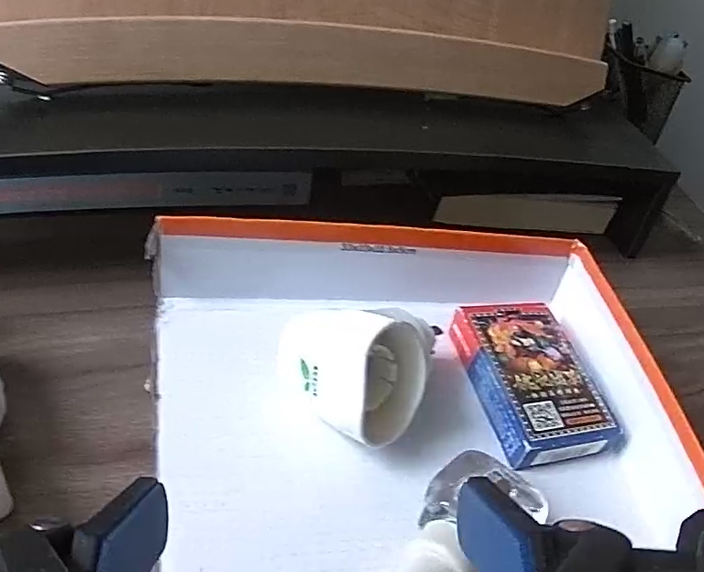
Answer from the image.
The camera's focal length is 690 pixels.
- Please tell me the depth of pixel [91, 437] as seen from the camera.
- It's roughly 10.7 in from the lens.
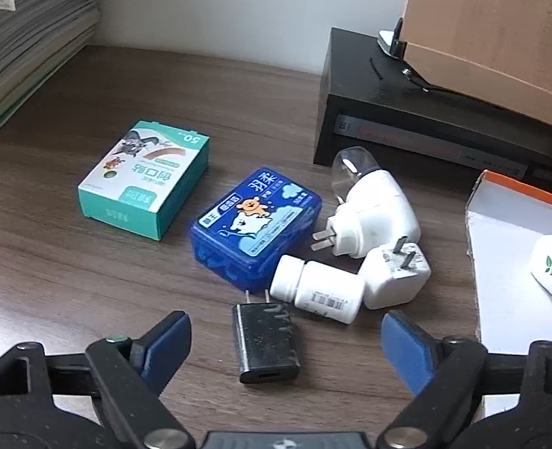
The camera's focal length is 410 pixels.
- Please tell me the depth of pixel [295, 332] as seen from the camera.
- It's roughly 10.1 in from the lens.
